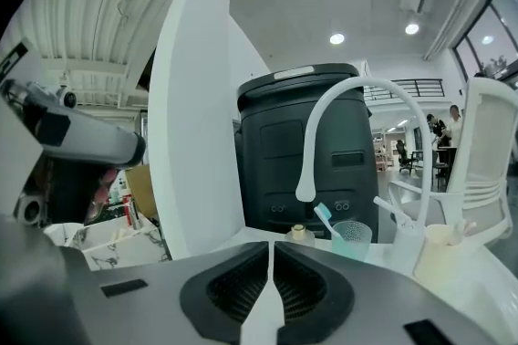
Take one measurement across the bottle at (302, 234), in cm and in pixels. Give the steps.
True size ≈ 5.5 cm
Opposite edges: (288, 231), (313, 237)
Apparent size = √((313 − 288)² + (237 − 231)²) = 26 px
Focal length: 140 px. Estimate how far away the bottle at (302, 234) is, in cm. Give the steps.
Depth = focal length × true size ÷ apparent size = 140 × 5.5 ÷ 26 = 29.6 cm
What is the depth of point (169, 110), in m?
0.281
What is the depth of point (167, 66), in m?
0.268
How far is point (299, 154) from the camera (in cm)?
46.3
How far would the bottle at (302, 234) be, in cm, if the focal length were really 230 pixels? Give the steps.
Depth = focal length × true size ÷ apparent size = 230 × 5.5 ÷ 26 = 48.7 cm
